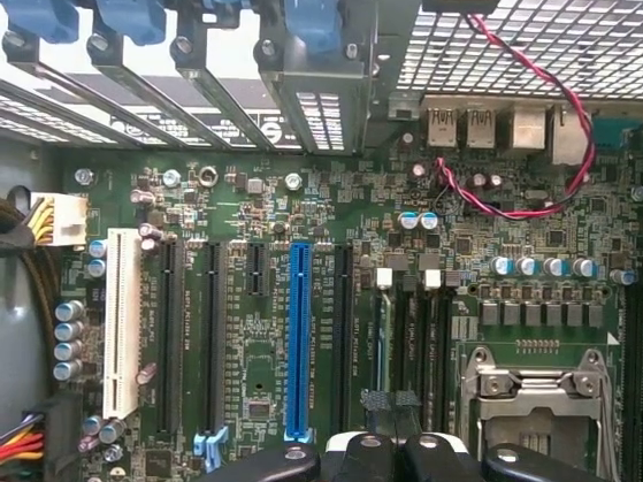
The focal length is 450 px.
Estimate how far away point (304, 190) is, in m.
0.222
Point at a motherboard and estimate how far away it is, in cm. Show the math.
Location: (290, 285)
Endpoints: (85, 329), (626, 305)
Size in the image = √((626 − 85)² + (329 − 305)²) = 542 px
Actual size ≈ 26.7 cm
Distance from the camera = focal length × actual size / size in the image = 450 × 26.7 / 542 = 22.2 cm
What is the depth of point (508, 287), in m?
0.224
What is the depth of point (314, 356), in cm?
22.1
